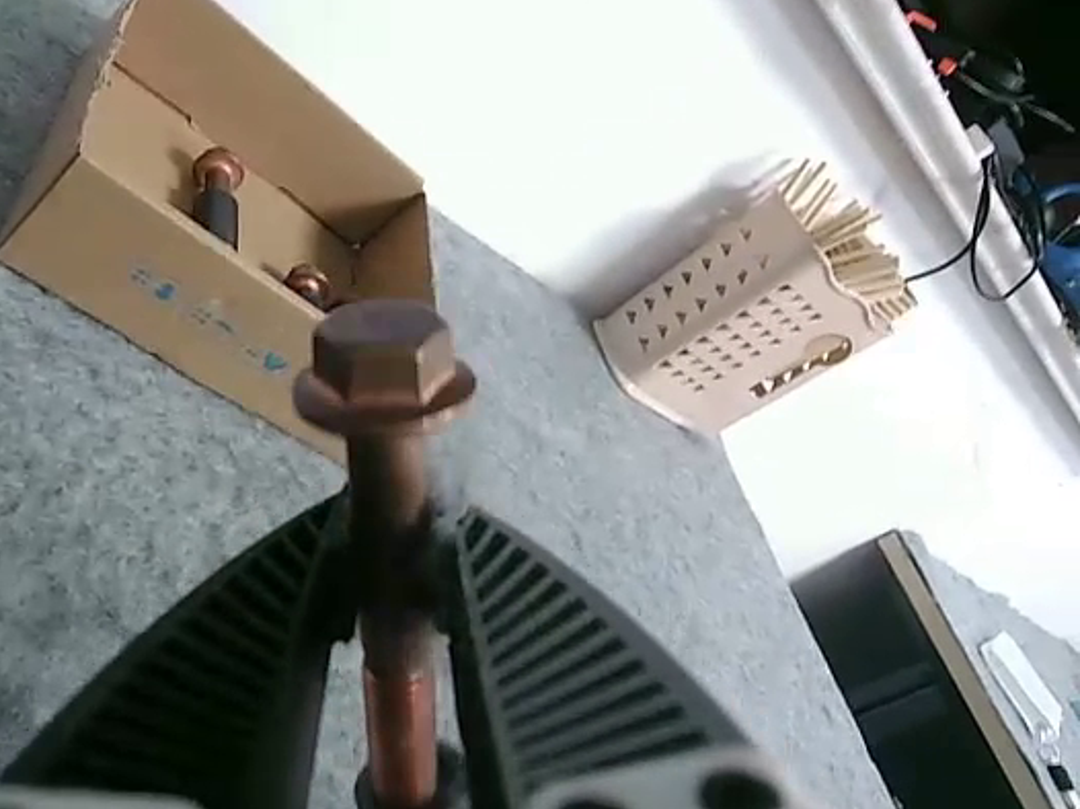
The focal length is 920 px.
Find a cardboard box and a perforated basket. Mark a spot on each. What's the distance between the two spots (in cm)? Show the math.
Cardboard box: pixel (179, 83), depth ~ 38.9 cm
Perforated basket: pixel (748, 319), depth ~ 61.2 cm
Offset across the image ~ 32.7 cm
Depth offset = 61.2 - 38.9 = 22.3 cm
Total distance = sqrt(offset across the image**2 + depth offset**2) = sqrt(32.7**2 + 22.3**2) = 39.6 cm
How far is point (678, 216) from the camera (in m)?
0.627
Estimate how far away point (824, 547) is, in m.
1.157
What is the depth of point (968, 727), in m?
1.127
